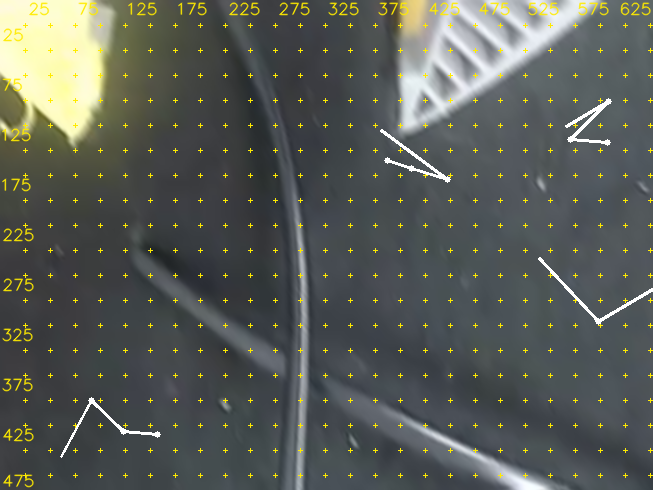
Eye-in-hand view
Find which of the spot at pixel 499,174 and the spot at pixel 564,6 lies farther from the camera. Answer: the spot at pixel 499,174
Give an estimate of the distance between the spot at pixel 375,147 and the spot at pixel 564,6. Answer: ~7.4 centimetres
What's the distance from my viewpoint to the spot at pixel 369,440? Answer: ~18.6 centimetres
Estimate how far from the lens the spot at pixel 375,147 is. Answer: ~17.2 centimetres
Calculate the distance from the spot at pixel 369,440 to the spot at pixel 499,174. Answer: ~6.2 centimetres
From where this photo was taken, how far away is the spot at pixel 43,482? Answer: ~19.7 centimetres
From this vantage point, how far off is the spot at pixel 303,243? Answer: ~17.7 centimetres
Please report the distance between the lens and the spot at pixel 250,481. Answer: ~19.1 centimetres
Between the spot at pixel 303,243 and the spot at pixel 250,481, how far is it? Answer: ~5.5 centimetres
